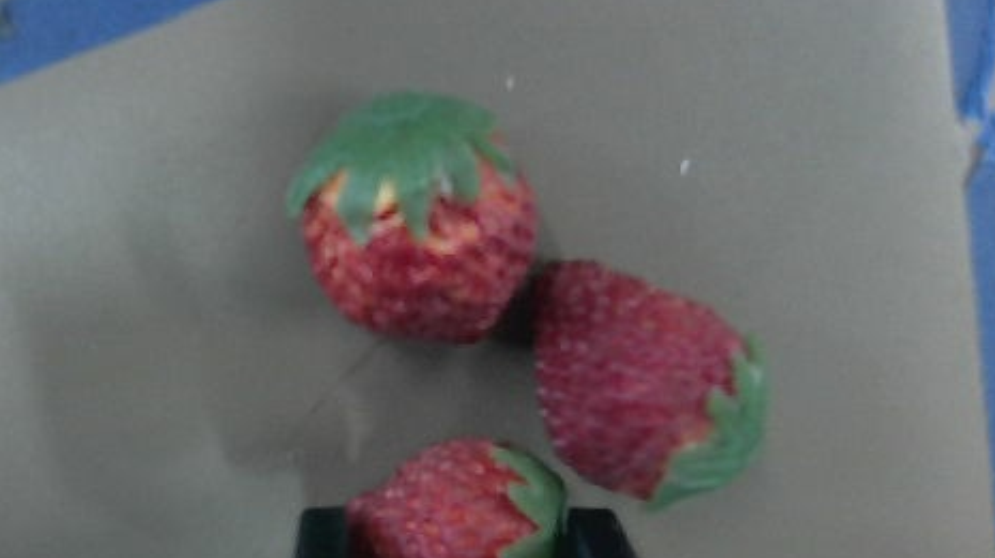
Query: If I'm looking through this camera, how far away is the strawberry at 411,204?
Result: approx. 0.122 meters
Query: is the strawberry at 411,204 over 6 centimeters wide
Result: no
